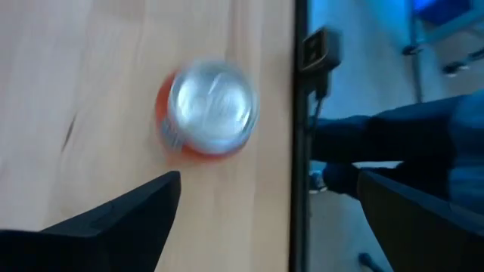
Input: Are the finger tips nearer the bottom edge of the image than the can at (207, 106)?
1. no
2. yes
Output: 2
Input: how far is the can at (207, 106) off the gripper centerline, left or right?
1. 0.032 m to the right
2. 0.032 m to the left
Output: 2
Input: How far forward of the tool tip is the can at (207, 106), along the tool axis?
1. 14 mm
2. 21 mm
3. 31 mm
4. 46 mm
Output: 4
